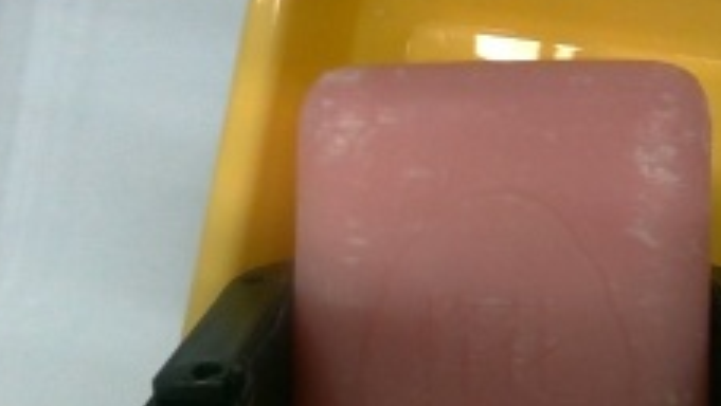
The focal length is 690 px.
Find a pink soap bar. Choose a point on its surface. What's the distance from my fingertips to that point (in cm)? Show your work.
Where the fingertips would meet: at (475, 322), depth ~ 11.2 cm
Pink soap bar: at (503, 179), depth ~ 7.2 cm
Forward = object depth - fingertip depth = 7.2 - 11.2 = -4.0 cm
Right of the fingertips ~ 0.0 cm
Down from the fingertips ~ -1.7 cm
Total distance = sqrt(forward**2 + right**2 + down**2) = sqrt((-4.0)**2 + 0.0**2 + (-1.7)**2) = 4.3 cm
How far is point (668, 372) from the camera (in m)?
0.072
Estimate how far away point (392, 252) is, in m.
0.074
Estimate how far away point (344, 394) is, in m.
0.076
